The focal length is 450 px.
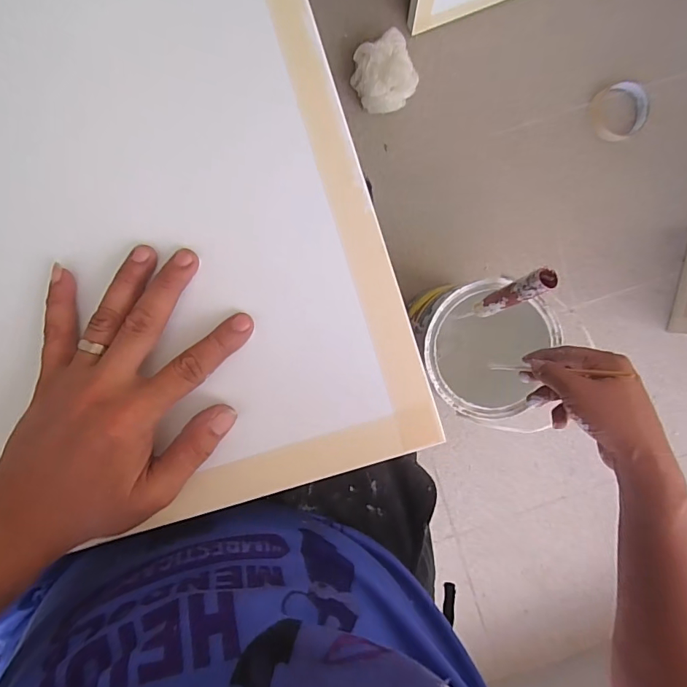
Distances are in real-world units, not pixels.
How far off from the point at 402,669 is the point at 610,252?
2.422 feet

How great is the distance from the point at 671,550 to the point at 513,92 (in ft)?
2.109

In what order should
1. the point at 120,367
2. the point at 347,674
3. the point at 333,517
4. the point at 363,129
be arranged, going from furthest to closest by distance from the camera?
the point at 363,129 → the point at 333,517 → the point at 120,367 → the point at 347,674

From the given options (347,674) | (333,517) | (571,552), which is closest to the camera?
(347,674)

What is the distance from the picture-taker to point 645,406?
1.279ft

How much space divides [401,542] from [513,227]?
0.550 m

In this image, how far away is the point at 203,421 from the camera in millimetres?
275

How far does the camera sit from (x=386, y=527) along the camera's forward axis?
0.353 m

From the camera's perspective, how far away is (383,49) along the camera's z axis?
0.632 metres

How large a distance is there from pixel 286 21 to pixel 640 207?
2.273ft

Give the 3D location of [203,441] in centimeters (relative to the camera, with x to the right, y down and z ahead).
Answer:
(-8.4, 5.9, 27.2)

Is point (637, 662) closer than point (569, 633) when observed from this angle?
Yes

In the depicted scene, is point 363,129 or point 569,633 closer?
point 363,129

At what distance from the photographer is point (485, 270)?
2.379 feet

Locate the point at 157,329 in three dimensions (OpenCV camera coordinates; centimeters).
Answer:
(-11.2, -0.9, 27.5)

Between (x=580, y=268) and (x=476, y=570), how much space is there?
21.28 inches

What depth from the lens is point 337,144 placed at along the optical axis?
0.909 feet

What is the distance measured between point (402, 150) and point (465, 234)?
164mm

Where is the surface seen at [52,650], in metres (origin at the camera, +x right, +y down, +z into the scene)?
(-0.153, 0.162, 0.239)

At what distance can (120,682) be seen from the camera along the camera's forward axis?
20.5 centimetres

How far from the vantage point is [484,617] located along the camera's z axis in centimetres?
78.4

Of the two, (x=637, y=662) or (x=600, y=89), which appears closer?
(x=637, y=662)

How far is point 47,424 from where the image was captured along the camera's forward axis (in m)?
0.256
